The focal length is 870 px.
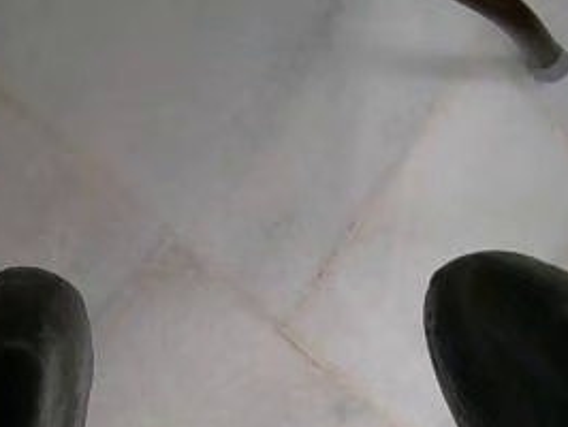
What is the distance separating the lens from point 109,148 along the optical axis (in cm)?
62.3

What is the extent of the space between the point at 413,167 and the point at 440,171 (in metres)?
0.022

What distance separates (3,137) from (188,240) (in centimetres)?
15.6

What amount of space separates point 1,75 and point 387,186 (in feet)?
0.989

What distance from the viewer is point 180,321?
63.5 centimetres

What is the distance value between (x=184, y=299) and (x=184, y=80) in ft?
0.536

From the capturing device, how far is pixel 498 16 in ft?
1.988

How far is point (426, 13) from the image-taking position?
68.2cm

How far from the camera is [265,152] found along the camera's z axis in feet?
2.138

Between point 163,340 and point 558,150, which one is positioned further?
point 558,150

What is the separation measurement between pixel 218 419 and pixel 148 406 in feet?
0.178

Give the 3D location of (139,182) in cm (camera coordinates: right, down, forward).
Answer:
(-10.6, -2.3, 62.8)

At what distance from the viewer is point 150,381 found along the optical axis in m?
0.630

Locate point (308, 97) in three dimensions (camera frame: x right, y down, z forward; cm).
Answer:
(1.8, -8.7, 65.9)

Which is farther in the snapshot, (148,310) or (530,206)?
(530,206)

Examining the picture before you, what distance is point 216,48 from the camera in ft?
2.104

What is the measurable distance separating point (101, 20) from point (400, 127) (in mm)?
239

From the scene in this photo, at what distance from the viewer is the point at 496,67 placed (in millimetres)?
699

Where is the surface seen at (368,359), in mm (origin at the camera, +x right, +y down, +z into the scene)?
(64, 112, 670)

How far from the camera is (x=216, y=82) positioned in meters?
0.642

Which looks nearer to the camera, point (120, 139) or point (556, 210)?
point (120, 139)
